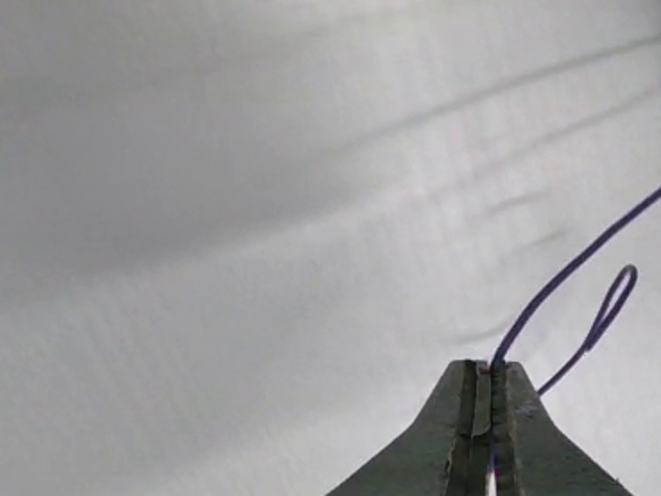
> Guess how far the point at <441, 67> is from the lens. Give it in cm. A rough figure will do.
About 19 cm
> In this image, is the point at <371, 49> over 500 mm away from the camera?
No
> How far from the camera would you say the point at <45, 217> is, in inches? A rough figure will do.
About 8 in
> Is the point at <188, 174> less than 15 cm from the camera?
No
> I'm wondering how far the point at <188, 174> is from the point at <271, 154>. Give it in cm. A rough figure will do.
About 2 cm
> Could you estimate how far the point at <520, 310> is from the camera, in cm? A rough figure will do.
About 22 cm
